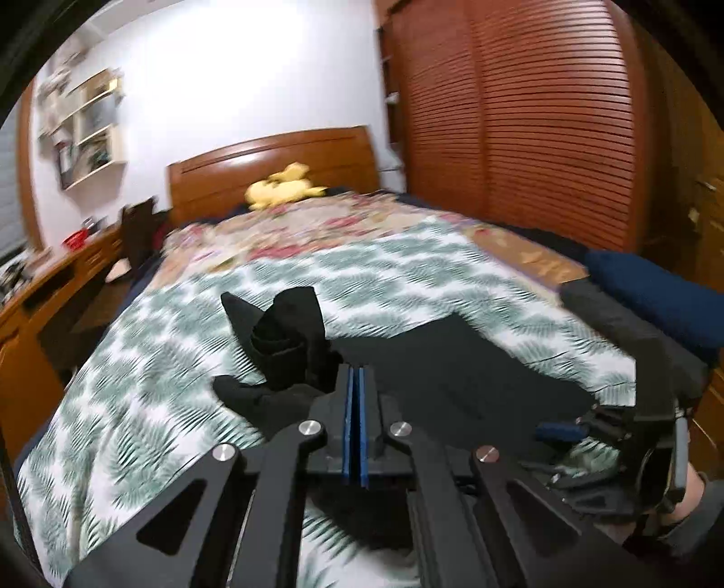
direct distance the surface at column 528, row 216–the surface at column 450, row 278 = 20.7 in
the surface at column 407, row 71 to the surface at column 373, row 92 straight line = 19.9 in
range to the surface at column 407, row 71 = 48.2 in
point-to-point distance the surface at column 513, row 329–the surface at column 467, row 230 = 18.2 in
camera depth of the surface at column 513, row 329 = 18.0 in
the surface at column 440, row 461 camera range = 2.4 in
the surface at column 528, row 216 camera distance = 33.7 in
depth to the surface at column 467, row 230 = 32.3 in
